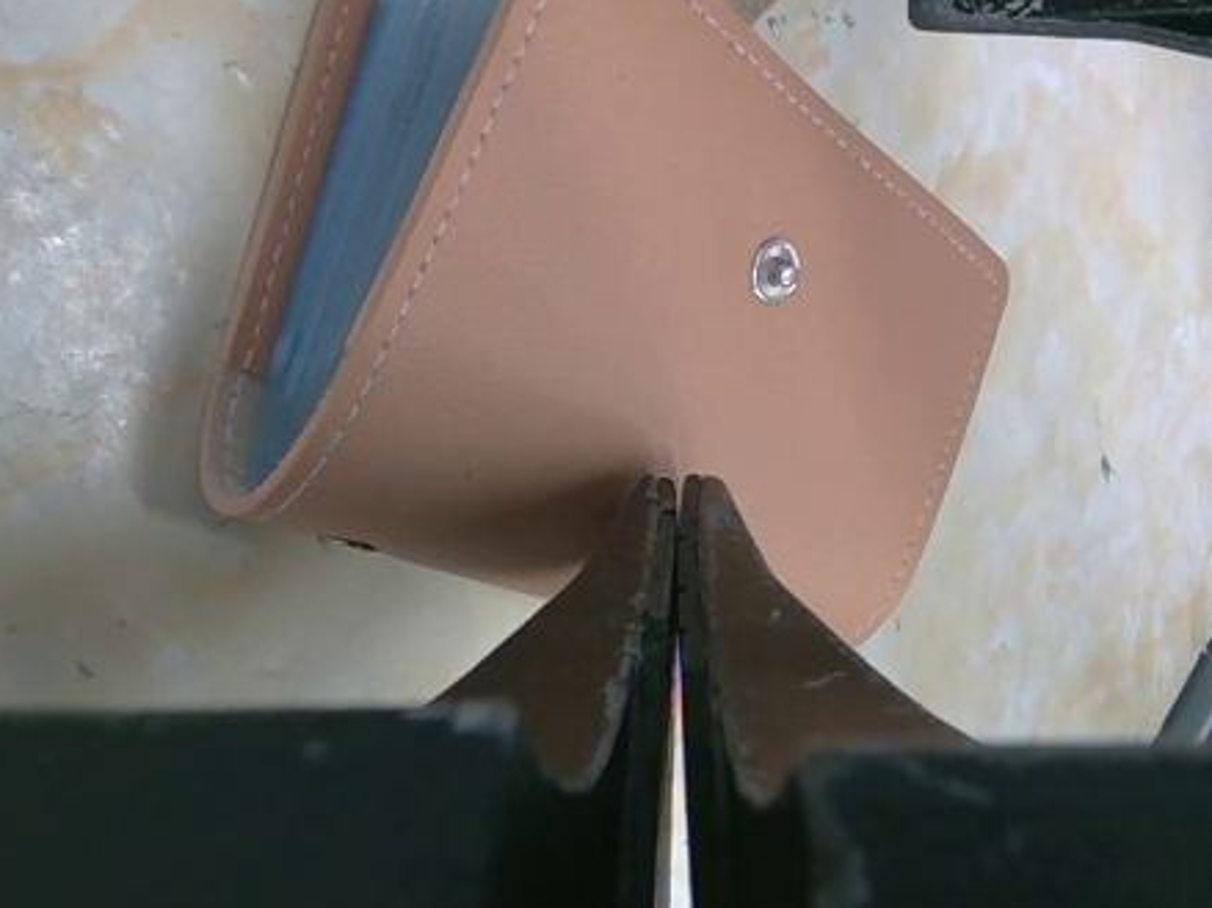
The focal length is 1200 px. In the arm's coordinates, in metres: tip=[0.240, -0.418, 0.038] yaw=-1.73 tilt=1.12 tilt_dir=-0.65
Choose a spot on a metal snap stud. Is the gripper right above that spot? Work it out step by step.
Metal snap stud: pixel (774, 260)
Spot straight below the gripper: (549, 494)
Offset right in the image ≈ 0.012 m
Offset up in the image ≈ 0.031 m
Image right, in the arm's axes = (cos(yaw), sin(yaw)) = (cos(-1.73), sin(-1.73)) = (-0.159, -0.987)
Image up, in the arm's axes = (-sin(yaw), cos(yaw)) = (0.987, -0.159)
Move = offset right * image right + offset up * image up = 0.012 * (-0.159, -0.987) + 0.031 * (0.987, -0.159) = (0.029, -0.017) m
Goal = tip + move = (0.240, -0.418) + (0.029, -0.017) = (0.269, -0.435) m
Length of the move = sqrt(0.029^2 + (-0.017)^2) = 0.034 m
Lined up (within 0.02 m)? 0.034 >= 0.02, so no
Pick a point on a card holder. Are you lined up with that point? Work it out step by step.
Card holder: pixel (686, 296)
Spot straight below the gripper: (549, 494)
Offset right in the image ≈ -0.002 m
Offset up in the image ≈ 0.026 m
Image right, in the arm's axes = (cos(yaw), sin(yaw)) = (cos(-1.73), sin(-1.73)) = (-0.159, -0.987)
Image up, in the arm's axes = (-sin(yaw), cos(yaw)) = (0.987, -0.159)
Move = offset right * image right + offset up * image up = -0.002 * (-0.159, -0.987) + 0.026 * (0.987, -0.159) = (0.026, -0.002) m
Goal = tip + move = (0.240, -0.418) + (0.026, -0.002) = (0.266, -0.420) m
Length of the move = sqrt(0.026^2 + (-0.002)^2) = 0.026 m
Lined up (within 0.02 m)? 0.026 >= 0.02, so no
